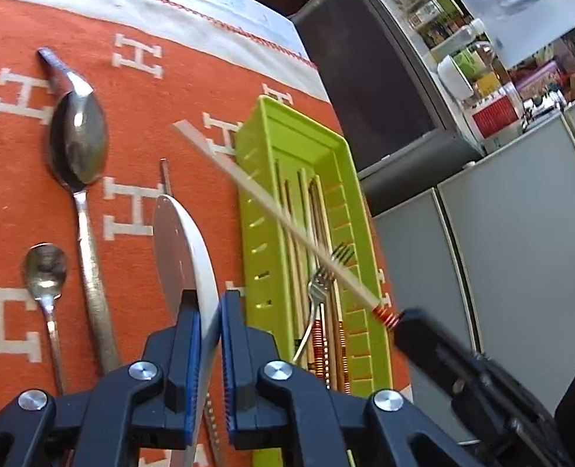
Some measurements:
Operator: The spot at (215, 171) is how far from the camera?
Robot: Approximately 28.2 centimeters
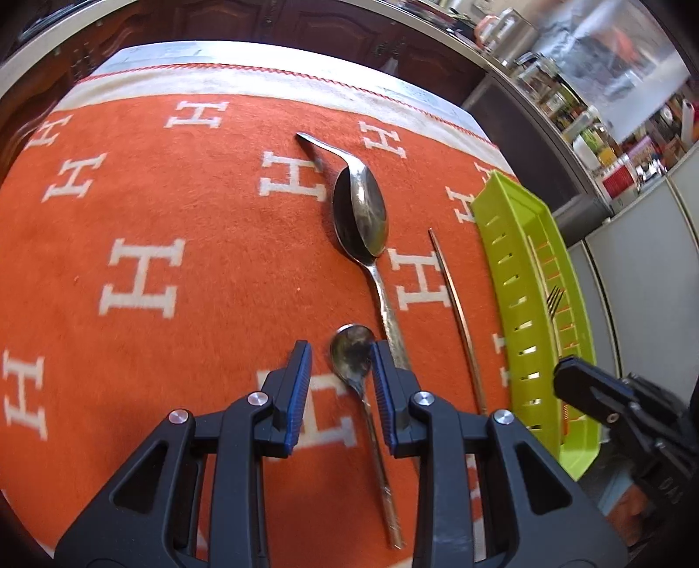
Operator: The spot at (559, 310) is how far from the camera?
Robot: Approximately 22.2 centimeters
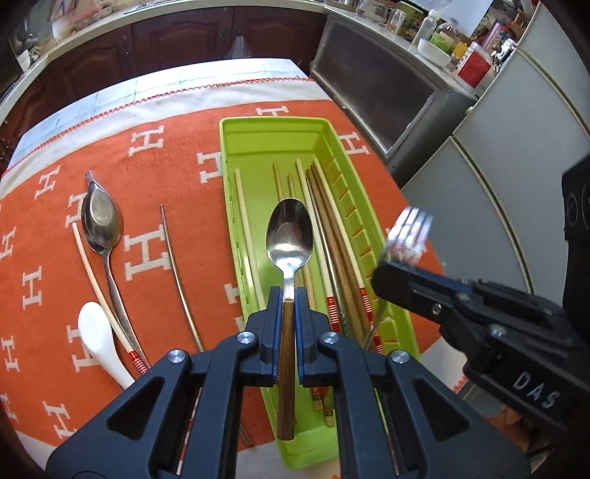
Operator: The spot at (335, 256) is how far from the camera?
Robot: Approximately 20.1 centimeters
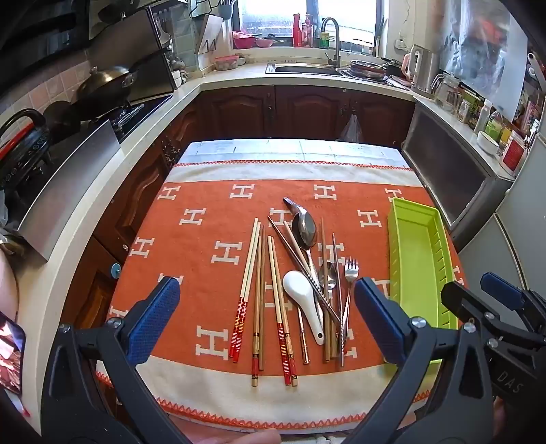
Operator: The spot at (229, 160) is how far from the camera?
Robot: Approximately 51.7 centimeters
